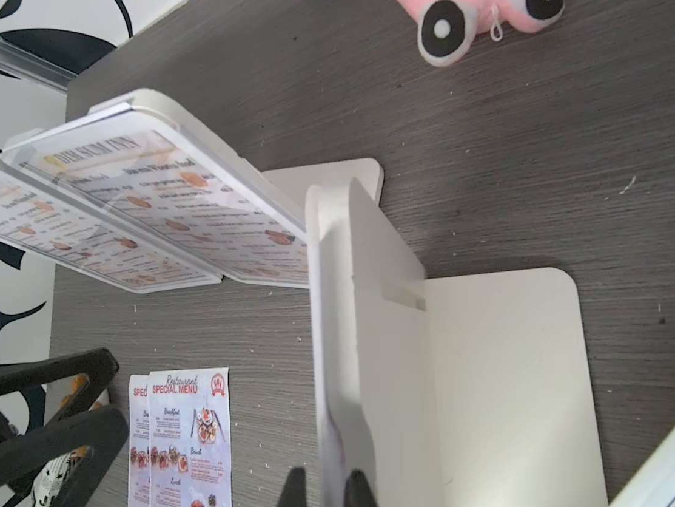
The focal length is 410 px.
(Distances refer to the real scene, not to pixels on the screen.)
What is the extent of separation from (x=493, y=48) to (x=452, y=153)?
0.243 ft

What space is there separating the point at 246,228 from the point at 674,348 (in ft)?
0.82

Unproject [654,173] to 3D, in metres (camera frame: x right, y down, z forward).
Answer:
(0.183, -0.043, 0.233)

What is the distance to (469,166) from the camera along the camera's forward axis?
0.973 feet

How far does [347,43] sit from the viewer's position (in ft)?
1.23

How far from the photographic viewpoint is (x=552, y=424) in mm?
245

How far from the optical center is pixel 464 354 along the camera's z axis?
282mm

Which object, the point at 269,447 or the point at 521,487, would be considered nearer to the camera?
the point at 521,487

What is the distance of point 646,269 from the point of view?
0.23 metres

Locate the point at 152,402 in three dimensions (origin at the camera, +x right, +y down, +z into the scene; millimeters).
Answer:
(-218, 164, 480)

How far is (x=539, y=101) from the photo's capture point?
27.4 centimetres

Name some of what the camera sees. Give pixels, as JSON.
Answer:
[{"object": "menu holder", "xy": [384, 342]}]

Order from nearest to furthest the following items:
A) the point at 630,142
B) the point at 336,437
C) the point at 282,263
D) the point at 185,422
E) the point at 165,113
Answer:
1. the point at 336,437
2. the point at 165,113
3. the point at 630,142
4. the point at 282,263
5. the point at 185,422

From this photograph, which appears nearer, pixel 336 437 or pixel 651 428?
pixel 336 437

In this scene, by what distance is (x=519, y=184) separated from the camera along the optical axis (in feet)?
0.90

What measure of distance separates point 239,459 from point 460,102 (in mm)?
356

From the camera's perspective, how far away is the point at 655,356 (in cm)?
22.4

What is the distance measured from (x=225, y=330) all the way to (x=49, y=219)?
180 millimetres
